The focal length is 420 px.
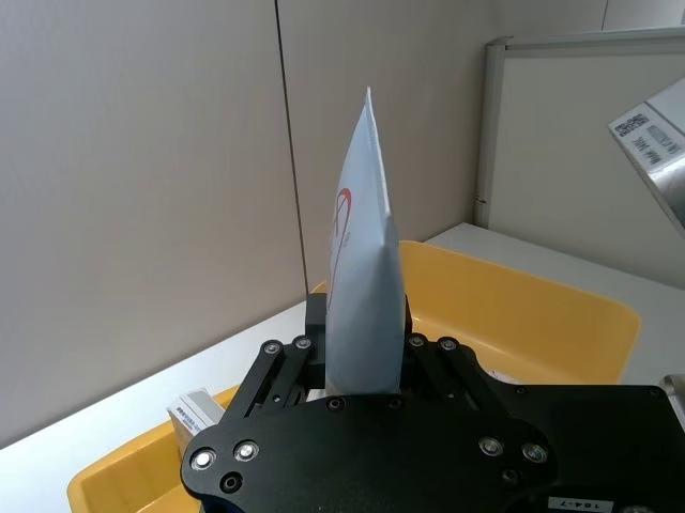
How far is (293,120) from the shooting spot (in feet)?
1.929

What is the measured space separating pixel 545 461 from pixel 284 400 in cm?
7.9

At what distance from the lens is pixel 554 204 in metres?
0.813

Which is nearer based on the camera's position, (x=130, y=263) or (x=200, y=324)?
(x=130, y=263)

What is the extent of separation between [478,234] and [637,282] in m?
0.307

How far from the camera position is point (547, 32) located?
0.942 m

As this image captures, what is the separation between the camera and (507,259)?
0.828 m

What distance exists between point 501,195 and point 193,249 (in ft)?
2.138

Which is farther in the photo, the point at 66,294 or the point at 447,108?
the point at 447,108

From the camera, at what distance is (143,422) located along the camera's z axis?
470mm

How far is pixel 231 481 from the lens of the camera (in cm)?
10.8

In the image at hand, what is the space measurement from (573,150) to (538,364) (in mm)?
462

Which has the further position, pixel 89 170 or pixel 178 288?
pixel 178 288

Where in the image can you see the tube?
(362, 290)

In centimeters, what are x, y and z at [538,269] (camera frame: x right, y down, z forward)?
(36.9, 2.2, 78.6)

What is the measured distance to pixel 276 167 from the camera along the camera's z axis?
593 mm

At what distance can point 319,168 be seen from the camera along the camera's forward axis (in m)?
0.651

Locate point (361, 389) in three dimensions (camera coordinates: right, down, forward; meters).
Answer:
(0.006, 0.043, 0.139)
